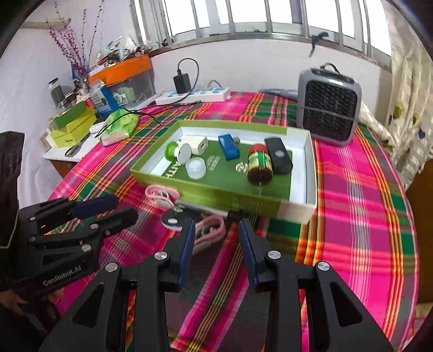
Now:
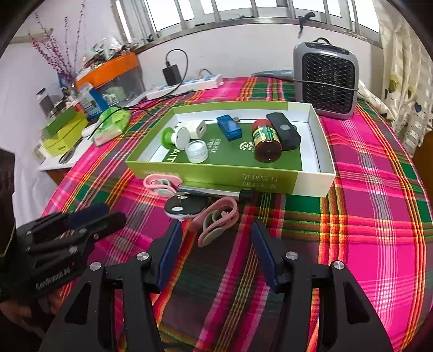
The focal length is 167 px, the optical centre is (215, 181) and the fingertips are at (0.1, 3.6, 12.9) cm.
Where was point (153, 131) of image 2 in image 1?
[158, 142]
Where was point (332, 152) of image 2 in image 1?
[322, 180]
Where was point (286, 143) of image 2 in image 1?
[278, 170]
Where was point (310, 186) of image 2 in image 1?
[292, 213]
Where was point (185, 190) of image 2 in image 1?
[181, 204]
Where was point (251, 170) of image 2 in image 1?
[240, 194]
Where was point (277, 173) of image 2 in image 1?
[263, 200]
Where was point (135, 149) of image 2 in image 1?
[139, 159]
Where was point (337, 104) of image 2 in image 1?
[336, 132]
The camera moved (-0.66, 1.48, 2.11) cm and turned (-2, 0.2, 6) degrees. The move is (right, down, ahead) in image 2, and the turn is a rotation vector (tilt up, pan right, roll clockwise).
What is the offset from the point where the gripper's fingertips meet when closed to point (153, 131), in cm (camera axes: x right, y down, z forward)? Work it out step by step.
Same point in image 1: (158, 142)
Lens distortion: too large to triangulate
Depth by eye ≈ 24.1 cm
Right of the camera ≈ -9.7 cm
Down from the camera ≈ -7.9 cm
From the fingertips = (right, down, depth) − fingertips = (-9.7, -7.9, 24.1) − (0.1, 3.6, 12.9) = (-9.8, -11.5, 11.2) cm
Is that point where the fingertips would close? no
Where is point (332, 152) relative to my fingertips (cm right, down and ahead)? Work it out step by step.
Same point in image 1: (322, 180)
Lens distortion: too large to triangulate
Depth by eye ≈ 17.7 cm
Right of the camera ≈ 15.4 cm
Down from the camera ≈ -3.9 cm
From the fingertips = (right, down, depth) − fingertips = (15.4, -3.9, 17.7) − (0.1, 3.6, 12.9) = (15.3, -7.5, 4.8) cm
Is that point where the fingertips would close? no
